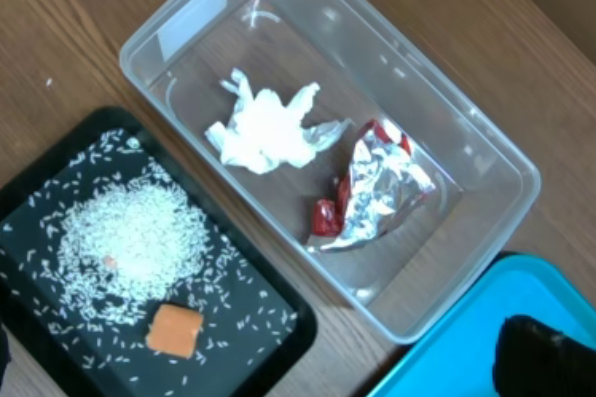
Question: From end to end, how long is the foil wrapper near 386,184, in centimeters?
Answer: 12.1

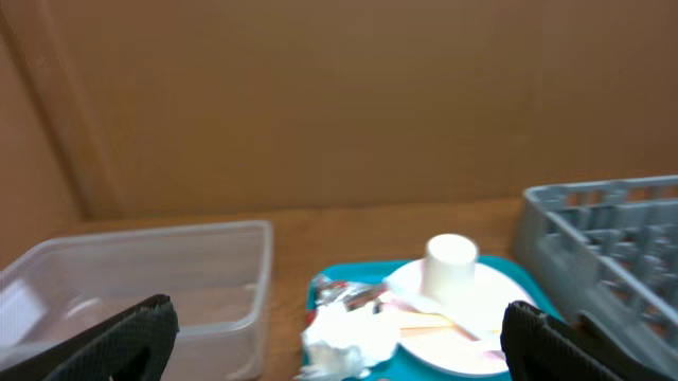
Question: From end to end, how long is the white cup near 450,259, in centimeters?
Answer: 8.7

